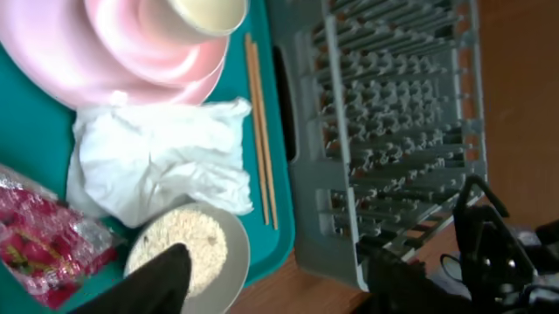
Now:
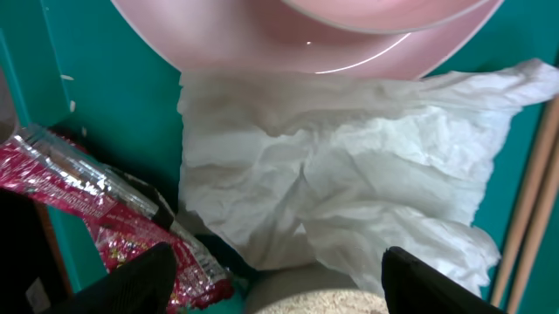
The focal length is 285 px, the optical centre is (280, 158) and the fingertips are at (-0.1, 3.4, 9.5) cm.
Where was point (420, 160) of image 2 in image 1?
[208, 146]
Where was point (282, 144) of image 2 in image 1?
[138, 143]
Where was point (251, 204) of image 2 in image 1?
[124, 182]
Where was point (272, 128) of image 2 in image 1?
[132, 135]
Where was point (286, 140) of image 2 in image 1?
[139, 141]
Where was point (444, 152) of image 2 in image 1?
[216, 140]
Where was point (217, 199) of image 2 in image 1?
[101, 182]
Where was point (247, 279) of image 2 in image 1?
[127, 239]
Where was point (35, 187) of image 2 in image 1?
out of view
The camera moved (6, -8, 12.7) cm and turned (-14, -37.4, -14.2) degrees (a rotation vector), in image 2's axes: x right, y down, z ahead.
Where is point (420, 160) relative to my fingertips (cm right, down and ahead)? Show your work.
Same point in image 1: (208, 146)
Lens distortion: small
Corrected for the turn = (208, 146) rotated by (14, 37.4, 14.2) degrees = (418, 75)
Parallax in y = 75 − 160 = -85 px
Pixels from centre = 75 − 158 = -83 px
Depth = (focal length × move down − pixels from centre × move ahead) / parallax = (285 × (-8) − (-83) × 12.7) / (-85) = (-2280 − (-1054.1)) / (-85) = -1225.9 / (-85) = 14.4 cm
Right of the camera = (x − centre x) × depth / focal length = (420 − 280) × 14.4 / 285 = 7.1 cm
Down from the camera = (y − centre y) × depth / focal length = (160 − 158) × 14.4 / 285 = 0.1 cm
From the fingertips = (right, down, depth) − fingertips = (7.1, 0.1, 14.4) − (-0.1, 3.4, 9.5) = (7.2, -3.3, 4.9) cm
Between the fingers? no
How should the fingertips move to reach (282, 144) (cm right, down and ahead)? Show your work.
Same point in image 1: (138, 143)
Lens distortion: small
Corrected for the turn = (138, 143) rotated by (14, 37.4, 14.2) degrees = (349, 63)
Parallax in y = 63 − 144 = -81 px
Pixels from centre = 63 − 158 = -95 px
Depth = (focal length × move down − pixels from centre × move ahead) / parallax = (285 × (-8) − (-95) × 12.7) / (-81) = (-2280 − (-1206.5)) / (-81) = -1073.5 / (-81) = 13.3 cm
Right of the camera = (x − centre x) × depth / focal length = (282 − 280) × 13.3 / 285 = 0.1 cm
Down from the camera = (y − centre y) × depth / focal length = (144 − 158) × 13.3 / 285 = -0.7 cm
From the fingertips = (right, down, depth) − fingertips = (0.1, -0.7, 13.3) − (-0.1, 3.4, 9.5) = (0.2, -4.1, 3.8) cm
Between the fingers? no
